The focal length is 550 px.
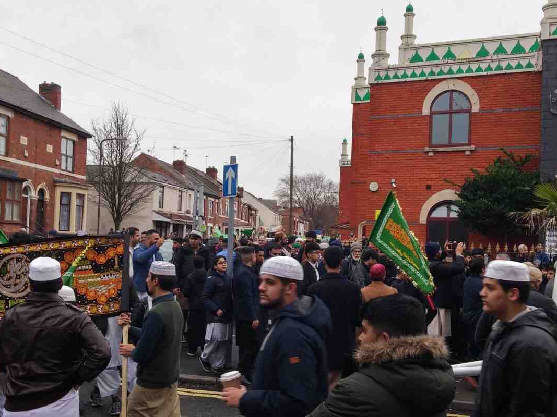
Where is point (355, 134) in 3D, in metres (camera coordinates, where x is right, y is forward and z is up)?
(3.74, 26.69, 3.58)

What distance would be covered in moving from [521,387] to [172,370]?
9.70ft

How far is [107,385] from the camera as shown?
20.7ft

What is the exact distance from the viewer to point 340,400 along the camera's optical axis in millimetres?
2365

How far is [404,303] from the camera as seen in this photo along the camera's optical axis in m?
2.60

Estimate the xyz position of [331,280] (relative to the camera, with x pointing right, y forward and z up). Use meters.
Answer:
(0.59, 6.06, -0.79)

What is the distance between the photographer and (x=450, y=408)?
269 inches

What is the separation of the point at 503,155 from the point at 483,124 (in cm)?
129

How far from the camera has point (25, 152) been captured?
2706cm

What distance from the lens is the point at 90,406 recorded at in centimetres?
645

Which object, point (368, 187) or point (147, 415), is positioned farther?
point (368, 187)

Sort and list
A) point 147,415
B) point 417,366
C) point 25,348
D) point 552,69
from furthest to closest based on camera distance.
point 552,69 > point 147,415 > point 25,348 > point 417,366

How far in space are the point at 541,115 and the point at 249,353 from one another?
16.5 m

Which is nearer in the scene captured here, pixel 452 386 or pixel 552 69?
pixel 452 386

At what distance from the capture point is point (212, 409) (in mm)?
6599

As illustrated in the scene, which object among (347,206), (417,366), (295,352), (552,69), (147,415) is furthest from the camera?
(347,206)

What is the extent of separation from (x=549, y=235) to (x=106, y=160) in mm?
28679

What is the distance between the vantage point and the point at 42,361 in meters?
3.59

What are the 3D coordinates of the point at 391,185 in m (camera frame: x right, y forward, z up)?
(4.23, 20.57, 0.85)

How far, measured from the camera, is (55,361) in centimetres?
362

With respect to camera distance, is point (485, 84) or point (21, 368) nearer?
point (21, 368)

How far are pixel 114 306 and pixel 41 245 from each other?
88cm

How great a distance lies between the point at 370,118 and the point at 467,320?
14.3m
